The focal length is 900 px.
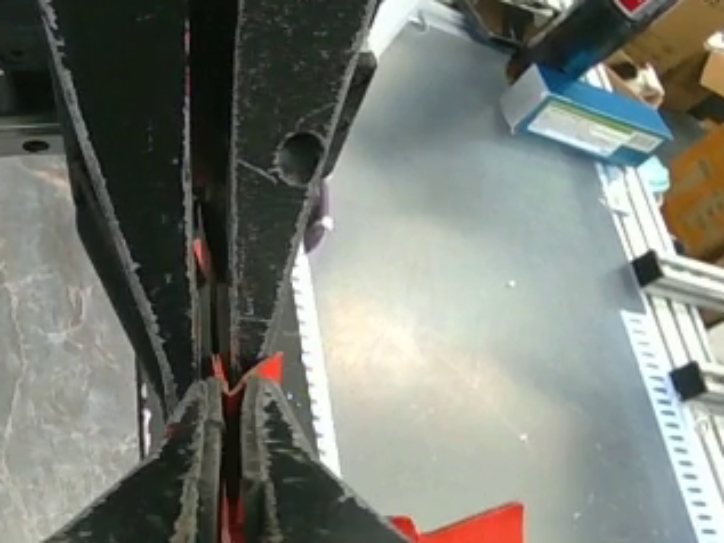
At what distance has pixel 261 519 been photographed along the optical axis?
8.8 centimetres

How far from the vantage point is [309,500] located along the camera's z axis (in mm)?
91

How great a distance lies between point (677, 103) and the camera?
3189 millimetres

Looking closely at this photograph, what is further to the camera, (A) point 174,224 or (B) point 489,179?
(B) point 489,179

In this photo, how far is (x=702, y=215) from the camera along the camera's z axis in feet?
8.34

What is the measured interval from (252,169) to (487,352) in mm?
551

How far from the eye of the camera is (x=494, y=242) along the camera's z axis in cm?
75.3

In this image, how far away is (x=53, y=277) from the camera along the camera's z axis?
1.581 ft

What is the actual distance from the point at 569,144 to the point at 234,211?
0.78 metres

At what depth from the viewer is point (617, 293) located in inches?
32.83

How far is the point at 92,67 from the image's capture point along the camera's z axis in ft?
0.42

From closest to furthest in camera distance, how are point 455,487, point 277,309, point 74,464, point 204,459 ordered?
point 204,459 < point 277,309 < point 74,464 < point 455,487

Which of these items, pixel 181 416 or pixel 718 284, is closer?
pixel 181 416

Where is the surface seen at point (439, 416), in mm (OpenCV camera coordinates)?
(51, 98, 617)

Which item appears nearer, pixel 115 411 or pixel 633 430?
pixel 115 411

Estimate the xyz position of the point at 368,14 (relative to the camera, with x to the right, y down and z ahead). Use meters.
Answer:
(0.001, -0.038, 0.133)

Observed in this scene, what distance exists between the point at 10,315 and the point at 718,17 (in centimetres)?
279.9

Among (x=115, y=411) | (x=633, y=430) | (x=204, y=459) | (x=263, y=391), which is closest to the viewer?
(x=204, y=459)

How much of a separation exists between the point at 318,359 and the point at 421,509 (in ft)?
0.37

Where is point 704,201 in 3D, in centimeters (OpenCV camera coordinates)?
(91.6, -18.8, 255.7)

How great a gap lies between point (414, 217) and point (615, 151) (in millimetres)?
309

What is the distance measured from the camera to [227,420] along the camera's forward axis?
0.13 metres
